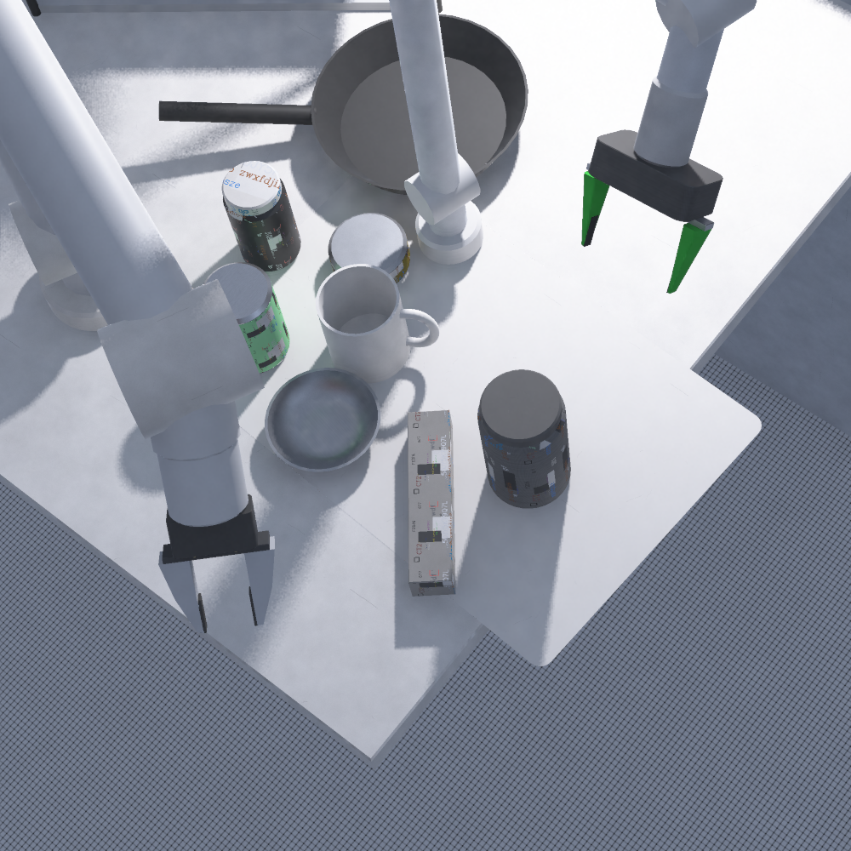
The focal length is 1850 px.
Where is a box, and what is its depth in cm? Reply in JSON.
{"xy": [431, 504], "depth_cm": 181.4}
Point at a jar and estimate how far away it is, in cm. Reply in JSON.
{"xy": [524, 438], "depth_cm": 171.1}
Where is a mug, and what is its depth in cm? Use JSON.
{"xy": [363, 311], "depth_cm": 195.3}
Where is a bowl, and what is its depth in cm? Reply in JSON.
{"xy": [322, 419], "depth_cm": 190.6}
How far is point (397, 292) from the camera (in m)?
1.857
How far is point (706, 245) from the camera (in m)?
1.958
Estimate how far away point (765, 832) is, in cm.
261.5
